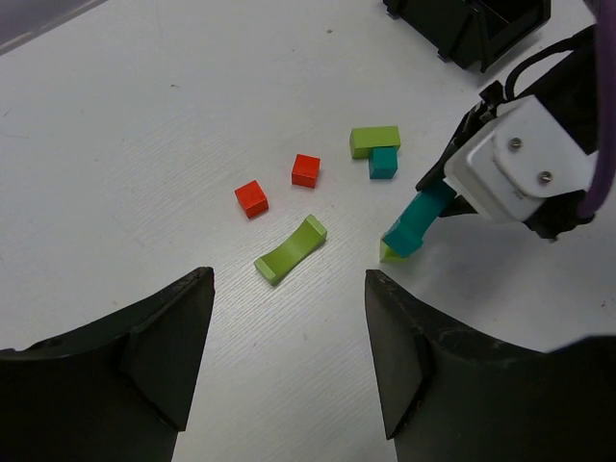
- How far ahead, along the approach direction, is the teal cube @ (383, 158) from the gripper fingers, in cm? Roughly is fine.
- Roughly 23 cm.
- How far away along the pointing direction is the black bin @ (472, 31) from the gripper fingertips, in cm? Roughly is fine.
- Roughly 35 cm.
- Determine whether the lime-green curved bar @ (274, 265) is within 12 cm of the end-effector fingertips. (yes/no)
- No.
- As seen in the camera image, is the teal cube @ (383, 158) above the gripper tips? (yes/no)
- Yes.
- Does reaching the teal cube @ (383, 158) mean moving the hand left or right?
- Right.
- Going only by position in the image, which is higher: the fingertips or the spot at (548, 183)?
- The spot at (548, 183).
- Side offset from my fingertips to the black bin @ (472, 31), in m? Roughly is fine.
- Right 0.19 m.
